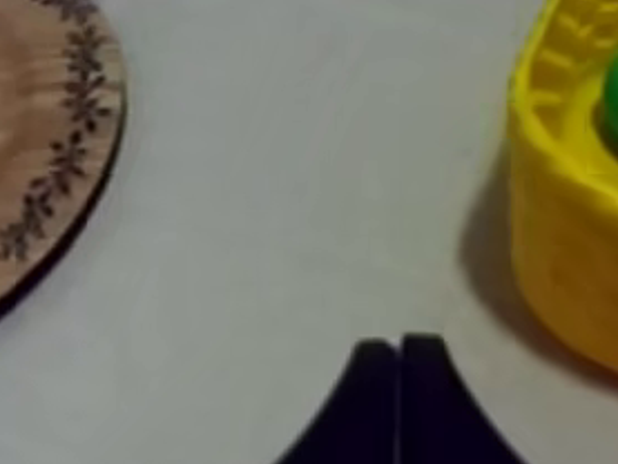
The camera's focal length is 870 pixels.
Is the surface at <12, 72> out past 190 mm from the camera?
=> Yes
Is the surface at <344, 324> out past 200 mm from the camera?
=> Yes
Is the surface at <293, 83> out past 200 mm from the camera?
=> Yes
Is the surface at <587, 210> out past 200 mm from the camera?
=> Yes
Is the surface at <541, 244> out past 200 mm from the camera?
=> Yes
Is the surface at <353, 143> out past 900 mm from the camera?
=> No
